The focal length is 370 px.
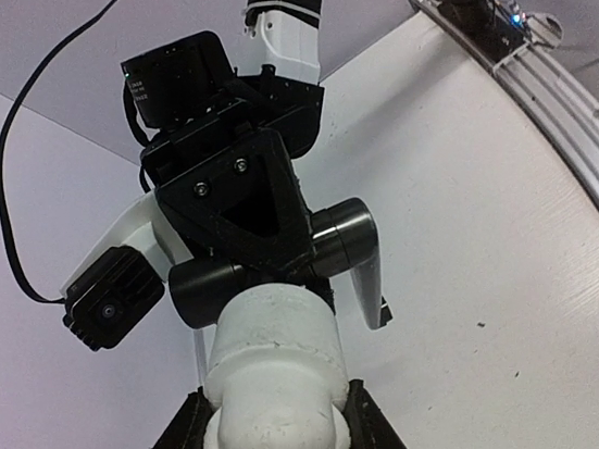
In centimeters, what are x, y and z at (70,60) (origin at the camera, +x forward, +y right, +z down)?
(59.4, -45.9, -33.0)

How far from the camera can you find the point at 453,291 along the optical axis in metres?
0.449

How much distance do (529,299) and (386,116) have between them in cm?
38.2

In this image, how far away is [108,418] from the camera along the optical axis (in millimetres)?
500

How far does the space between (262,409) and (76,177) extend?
2.613 feet

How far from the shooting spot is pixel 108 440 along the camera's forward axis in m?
0.476

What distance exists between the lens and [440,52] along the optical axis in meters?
0.586

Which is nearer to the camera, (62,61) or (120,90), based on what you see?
(62,61)

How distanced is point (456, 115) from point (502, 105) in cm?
7.8

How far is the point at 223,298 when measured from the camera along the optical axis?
13.7 centimetres

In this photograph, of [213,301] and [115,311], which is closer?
[213,301]

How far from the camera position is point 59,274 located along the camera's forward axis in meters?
0.562

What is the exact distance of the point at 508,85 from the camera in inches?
18.84

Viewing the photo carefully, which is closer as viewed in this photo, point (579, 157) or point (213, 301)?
point (213, 301)

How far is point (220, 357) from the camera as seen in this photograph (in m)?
0.086

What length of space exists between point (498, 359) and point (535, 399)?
7.0 centimetres

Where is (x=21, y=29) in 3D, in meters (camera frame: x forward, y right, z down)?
(0.500, -0.532, -0.374)

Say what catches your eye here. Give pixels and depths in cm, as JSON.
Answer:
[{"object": "white fitting", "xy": [270, 343], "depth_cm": 8.3}]
